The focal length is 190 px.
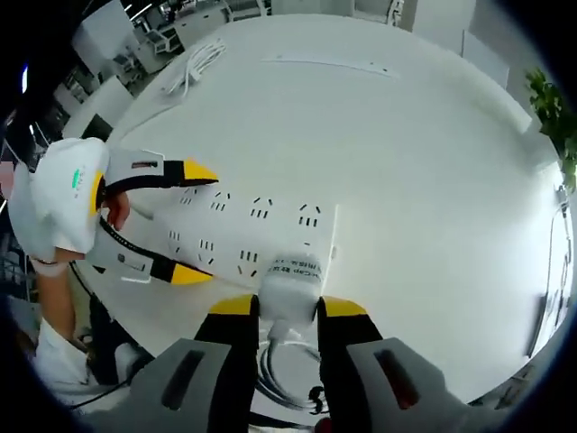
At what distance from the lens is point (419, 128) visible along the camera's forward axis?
21.8 centimetres

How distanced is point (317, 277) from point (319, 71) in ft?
1.165

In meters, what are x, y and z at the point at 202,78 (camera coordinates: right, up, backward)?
(-0.203, 0.325, -0.330)

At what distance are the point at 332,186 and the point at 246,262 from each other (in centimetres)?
12.2

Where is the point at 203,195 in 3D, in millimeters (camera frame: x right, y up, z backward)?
(-93, 23, -193)

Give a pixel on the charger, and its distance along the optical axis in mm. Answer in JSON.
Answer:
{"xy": [290, 280], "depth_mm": 104}

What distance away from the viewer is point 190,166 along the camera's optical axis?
0.174m

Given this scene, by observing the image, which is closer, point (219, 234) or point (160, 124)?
point (219, 234)

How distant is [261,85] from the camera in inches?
11.13

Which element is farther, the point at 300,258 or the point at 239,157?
the point at 239,157

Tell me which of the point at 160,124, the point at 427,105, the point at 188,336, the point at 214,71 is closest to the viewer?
the point at 188,336

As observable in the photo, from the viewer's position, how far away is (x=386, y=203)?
192 millimetres

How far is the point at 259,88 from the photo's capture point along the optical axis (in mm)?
280

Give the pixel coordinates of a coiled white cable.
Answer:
(194, 59)

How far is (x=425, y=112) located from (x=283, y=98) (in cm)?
24.7

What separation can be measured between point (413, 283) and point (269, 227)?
162 millimetres

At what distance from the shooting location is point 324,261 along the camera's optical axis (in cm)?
15.5

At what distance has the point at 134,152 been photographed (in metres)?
0.127

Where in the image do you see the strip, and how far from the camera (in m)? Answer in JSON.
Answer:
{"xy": [243, 226], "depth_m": 0.173}

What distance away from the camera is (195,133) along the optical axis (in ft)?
0.866
